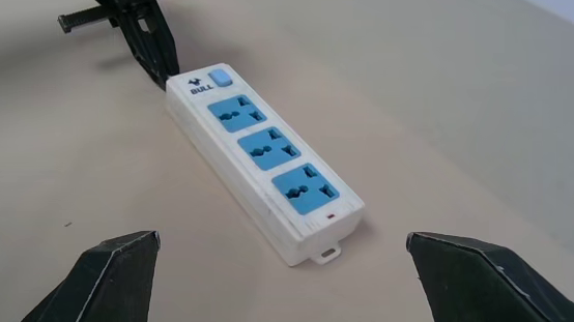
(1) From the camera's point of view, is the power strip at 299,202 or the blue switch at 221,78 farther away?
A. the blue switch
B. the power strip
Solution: A
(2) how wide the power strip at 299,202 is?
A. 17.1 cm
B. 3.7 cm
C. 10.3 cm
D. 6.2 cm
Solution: D
